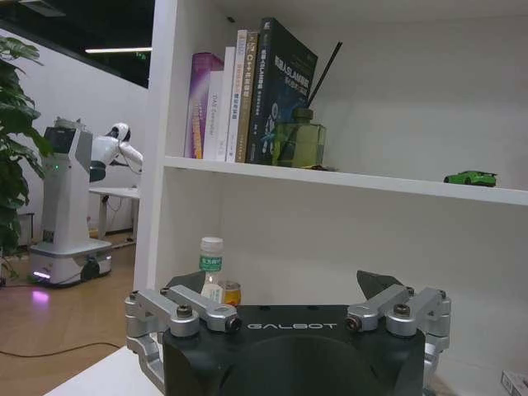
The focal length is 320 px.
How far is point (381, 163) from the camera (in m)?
0.68
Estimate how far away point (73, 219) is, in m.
2.63
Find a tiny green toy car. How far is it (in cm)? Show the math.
Location: (470, 177)
Endpoints: (446, 175), (497, 180)
Apparent size = sqrt((497 - 446)^2 + (180 - 175)^2) = 51 px
Actual size: about 7.7 cm
Depth = focal length * actual size / apparent size = 320 * 7.7 / 51 = 48.3 cm
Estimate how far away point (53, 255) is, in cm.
251.6
